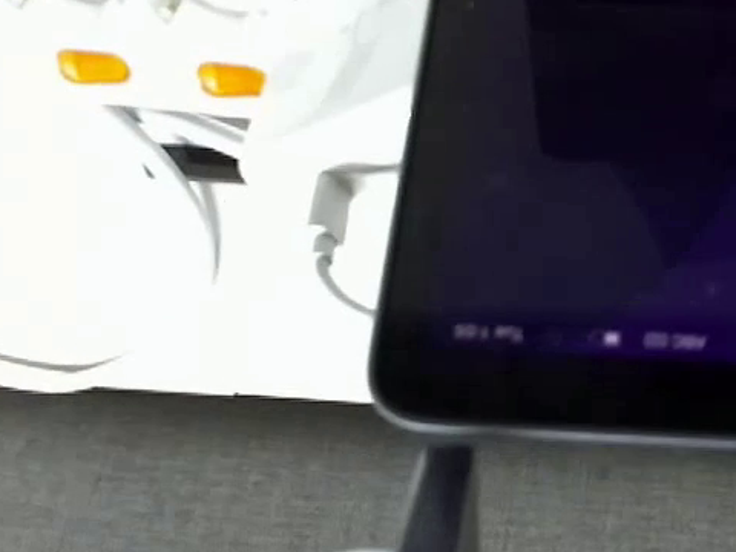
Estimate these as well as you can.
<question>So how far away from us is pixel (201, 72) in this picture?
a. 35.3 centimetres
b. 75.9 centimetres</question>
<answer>a</answer>
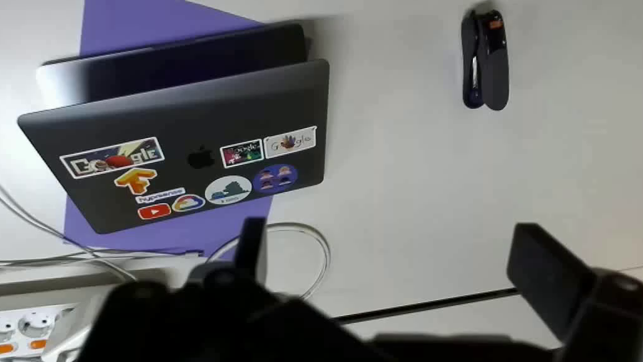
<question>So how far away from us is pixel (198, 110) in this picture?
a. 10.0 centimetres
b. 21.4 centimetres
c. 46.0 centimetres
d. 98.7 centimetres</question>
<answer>c</answer>
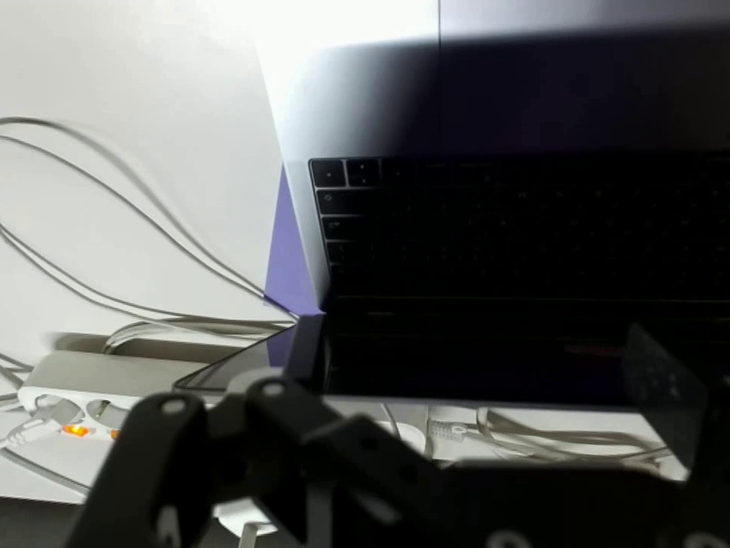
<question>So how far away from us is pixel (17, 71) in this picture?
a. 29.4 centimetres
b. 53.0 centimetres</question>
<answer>a</answer>
